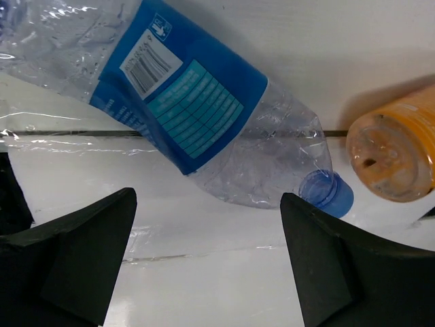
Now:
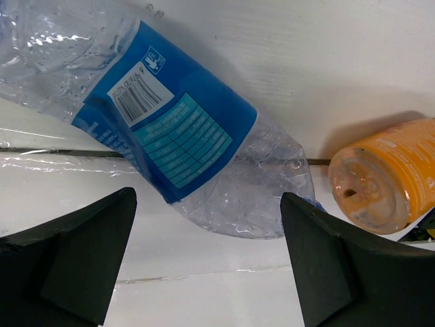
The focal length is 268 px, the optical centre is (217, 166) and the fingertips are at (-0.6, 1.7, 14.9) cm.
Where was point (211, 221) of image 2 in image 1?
[227, 192]
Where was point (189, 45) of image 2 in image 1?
[197, 15]
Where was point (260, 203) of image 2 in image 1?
[276, 173]
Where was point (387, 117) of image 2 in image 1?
[407, 82]
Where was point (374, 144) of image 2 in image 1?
[394, 109]
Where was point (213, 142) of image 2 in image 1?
[224, 110]
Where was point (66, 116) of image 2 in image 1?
[84, 95]
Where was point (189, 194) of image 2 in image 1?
[204, 164]
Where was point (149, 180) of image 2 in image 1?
[165, 154]
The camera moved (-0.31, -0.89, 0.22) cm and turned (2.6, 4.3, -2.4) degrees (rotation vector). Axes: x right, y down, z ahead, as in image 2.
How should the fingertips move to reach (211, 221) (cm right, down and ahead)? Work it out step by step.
In image 1: (227, 192)
Lens distortion: small
Corrected for the turn = (227, 192) rotated by (-2.6, -4.3, 2.4) degrees = (206, 204)
Shift in y = 204 - 221 = -17 px
Pixels from centre = 204 - 166 = 38 px
Depth = (focal length * move down - pixels from centre * move ahead) / shift = (268 * (-0.89) - 38 * 0.22) / (-17) = (-238.52 - 8.36) / (-17) = -246.88 / (-17) = 14.5 cm
Right of the camera = (x - centre x) * depth / focal length = (211 - 217) * 14.5 / 268 = -0.3 cm
Down from the camera = (y - centre y) * depth / focal length = (221 - 166) * 14.5 / 268 = 3.0 cm
Offset = (right, down, depth) - fingertips = (-0.3, 3.0, 14.5) - (-0.6, 1.7, 14.9) = (0.3, 1.3, -0.4) cm
Between the fingers? yes
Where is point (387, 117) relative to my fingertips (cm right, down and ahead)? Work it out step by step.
In image 1: (407, 82)
Lens distortion: small
Corrected for the turn = (407, 82) rotated by (-2.6, -4.3, 2.4) degrees = (379, 106)
Shift in y = 106 - 117 = -11 px
Pixels from centre = 106 - 166 = -60 px
Depth = (focal length * move down - pixels from centre * move ahead) / shift = (268 * (-0.89) - (-60) * 0.22) / (-11) = (-238.52 - (-13.2)) / (-11) = -225.32 / (-11) = 20.5 cm
Right of the camera = (x - centre x) * depth / focal length = (387 - 217) * 20.5 / 268 = 13.0 cm
Down from the camera = (y - centre y) * depth / focal length = (117 - 166) * 20.5 / 268 = -3.7 cm
Offset = (right, down, depth) - fingertips = (13.0, -3.7, 20.5) - (-0.6, 1.7, 14.9) = (13.6, -5.4, 5.6) cm
Between the fingers? no
